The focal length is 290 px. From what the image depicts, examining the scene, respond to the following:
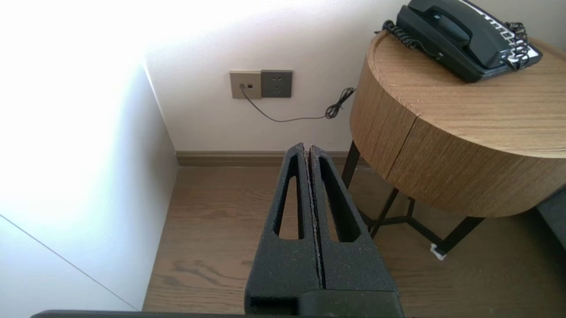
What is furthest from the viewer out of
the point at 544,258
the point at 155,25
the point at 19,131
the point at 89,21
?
the point at 544,258

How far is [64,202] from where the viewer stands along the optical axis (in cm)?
49.2

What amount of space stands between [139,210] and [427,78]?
0.743 metres

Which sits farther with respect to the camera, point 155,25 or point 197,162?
point 197,162

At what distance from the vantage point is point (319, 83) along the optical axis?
0.831m

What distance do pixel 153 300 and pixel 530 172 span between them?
2.929 feet

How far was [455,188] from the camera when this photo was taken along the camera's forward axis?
17.18 inches

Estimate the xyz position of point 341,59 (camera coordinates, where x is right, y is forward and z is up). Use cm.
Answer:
(15.8, 77.3, 28.0)

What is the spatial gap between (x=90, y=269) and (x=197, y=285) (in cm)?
32.2

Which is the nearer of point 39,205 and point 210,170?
point 39,205

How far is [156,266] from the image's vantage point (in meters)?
0.853

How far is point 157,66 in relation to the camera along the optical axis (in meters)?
0.778

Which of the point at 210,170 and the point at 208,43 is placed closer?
the point at 208,43

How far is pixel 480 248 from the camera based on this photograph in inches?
35.20

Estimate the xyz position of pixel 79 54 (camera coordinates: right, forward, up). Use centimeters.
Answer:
(-37.5, 52.3, 19.9)

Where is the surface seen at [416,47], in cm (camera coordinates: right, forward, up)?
(25.1, 53.6, 21.8)

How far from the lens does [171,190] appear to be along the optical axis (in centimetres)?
101.0

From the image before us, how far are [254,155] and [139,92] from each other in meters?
0.442

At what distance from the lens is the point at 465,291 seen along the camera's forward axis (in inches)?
32.01

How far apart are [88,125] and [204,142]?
0.473 m

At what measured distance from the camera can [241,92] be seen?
84.5 centimetres

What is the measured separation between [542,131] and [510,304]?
2.119 feet

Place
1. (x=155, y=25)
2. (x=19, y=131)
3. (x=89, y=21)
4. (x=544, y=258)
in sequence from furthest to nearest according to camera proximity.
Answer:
(x=544, y=258) > (x=155, y=25) > (x=89, y=21) > (x=19, y=131)
